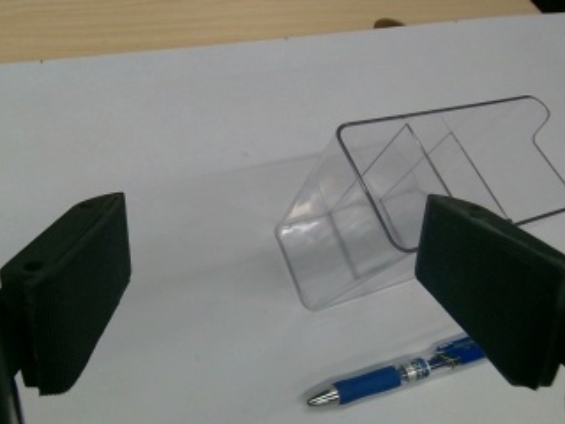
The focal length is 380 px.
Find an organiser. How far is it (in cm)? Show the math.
Position in the image: (459, 152)
Endpoints: (278, 236), (538, 145)
Size in pixels = √((538 - 278)² + (236 - 145)²) = 275 px
Actual size ≈ 15.2 cm
Distance = focal length × actual size / size in pixels = 380 × 15.2 / 275 = 21.0 cm
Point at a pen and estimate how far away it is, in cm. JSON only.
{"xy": [456, 354], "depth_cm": 22.6}
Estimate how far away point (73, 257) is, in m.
0.07
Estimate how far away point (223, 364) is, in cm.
20.8
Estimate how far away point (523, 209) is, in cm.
19.9
